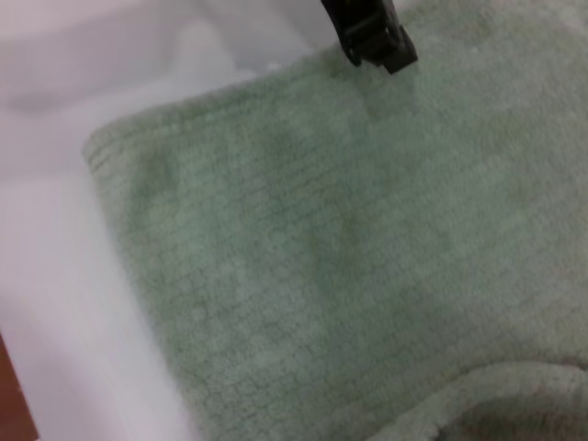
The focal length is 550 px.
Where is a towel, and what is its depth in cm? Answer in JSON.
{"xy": [345, 238], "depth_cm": 30.9}
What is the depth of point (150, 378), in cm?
27.8
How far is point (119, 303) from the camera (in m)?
0.292
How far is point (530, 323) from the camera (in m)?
0.297
